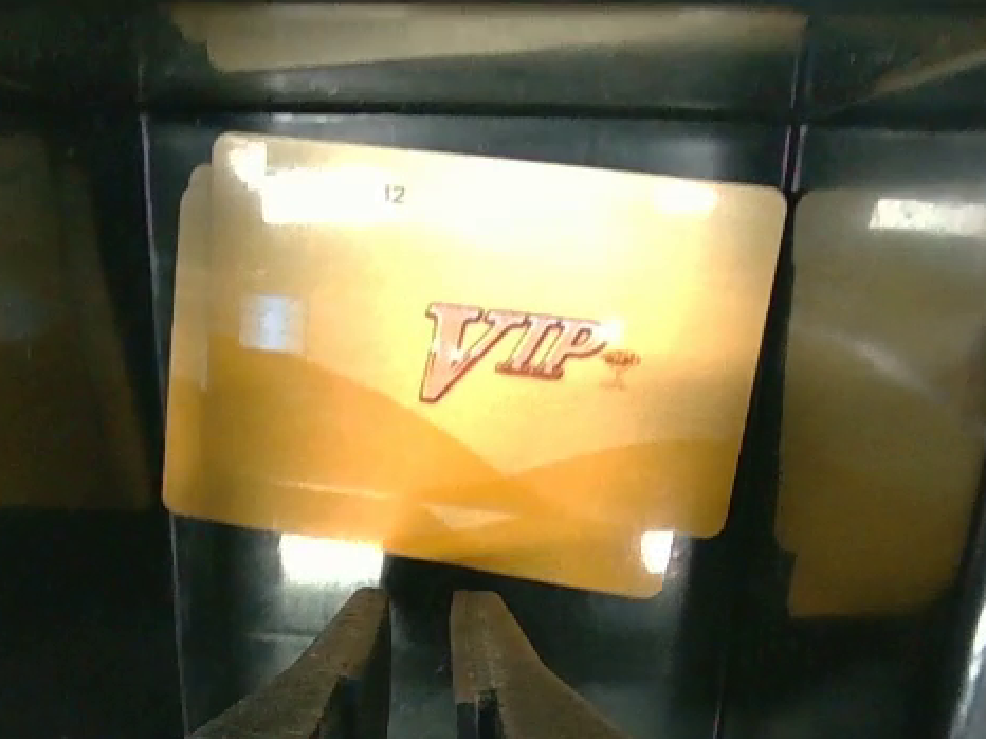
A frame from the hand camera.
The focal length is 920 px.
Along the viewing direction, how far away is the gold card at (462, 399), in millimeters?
Its depth is about 144 mm.

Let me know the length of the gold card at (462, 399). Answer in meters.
0.090 m, roughly.

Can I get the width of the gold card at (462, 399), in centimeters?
I'd put it at 6.3 cm.

